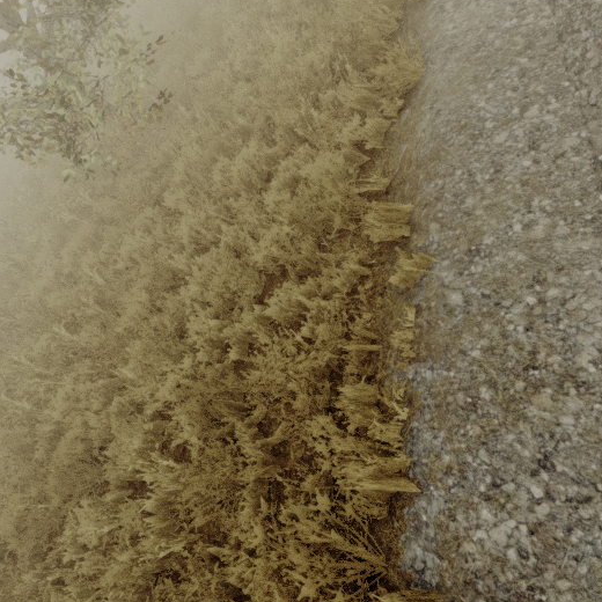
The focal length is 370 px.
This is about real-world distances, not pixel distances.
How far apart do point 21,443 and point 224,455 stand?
356 cm

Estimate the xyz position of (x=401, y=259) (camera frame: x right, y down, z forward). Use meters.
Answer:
(0.72, -0.31, 2.73)

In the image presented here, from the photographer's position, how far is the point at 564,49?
274 centimetres

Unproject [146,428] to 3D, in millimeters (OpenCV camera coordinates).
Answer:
(-1652, 1349, 3916)

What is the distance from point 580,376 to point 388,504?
4.53 ft

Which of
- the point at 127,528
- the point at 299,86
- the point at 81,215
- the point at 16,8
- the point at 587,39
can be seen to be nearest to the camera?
the point at 587,39

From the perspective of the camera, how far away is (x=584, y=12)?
269 cm

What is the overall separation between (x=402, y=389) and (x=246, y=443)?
139 centimetres

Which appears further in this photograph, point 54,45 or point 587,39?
point 54,45

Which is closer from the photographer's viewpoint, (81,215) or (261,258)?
(261,258)

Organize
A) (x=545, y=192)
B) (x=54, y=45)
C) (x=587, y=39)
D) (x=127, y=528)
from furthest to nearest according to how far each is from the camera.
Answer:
1. (x=54, y=45)
2. (x=127, y=528)
3. (x=587, y=39)
4. (x=545, y=192)

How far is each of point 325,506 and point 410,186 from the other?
2.58m

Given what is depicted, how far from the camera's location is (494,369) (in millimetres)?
2228

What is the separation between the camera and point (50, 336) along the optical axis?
5319 millimetres

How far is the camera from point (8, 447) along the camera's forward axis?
15.6 ft

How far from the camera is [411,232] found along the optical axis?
306 centimetres

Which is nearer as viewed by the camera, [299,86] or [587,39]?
[587,39]

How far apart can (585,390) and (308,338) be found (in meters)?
2.13

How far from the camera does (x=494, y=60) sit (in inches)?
119

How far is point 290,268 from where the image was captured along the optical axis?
3.58 meters

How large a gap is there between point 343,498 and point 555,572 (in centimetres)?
141

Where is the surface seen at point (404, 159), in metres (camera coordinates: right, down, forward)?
(0.96, -1.34, 3.47)

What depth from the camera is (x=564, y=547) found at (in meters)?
1.82
